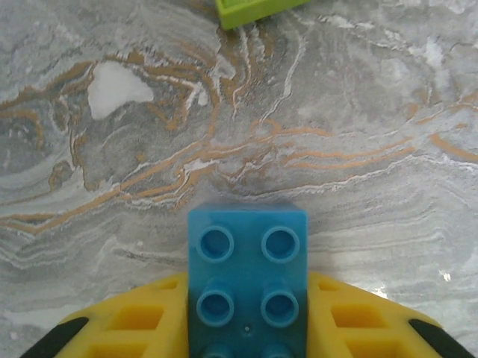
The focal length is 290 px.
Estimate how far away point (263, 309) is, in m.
0.070
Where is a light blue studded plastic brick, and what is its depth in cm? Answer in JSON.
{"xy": [248, 307], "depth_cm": 7.4}
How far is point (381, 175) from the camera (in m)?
0.095
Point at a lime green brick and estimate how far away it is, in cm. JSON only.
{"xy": [236, 13], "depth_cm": 8.5}
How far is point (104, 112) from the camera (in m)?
0.096
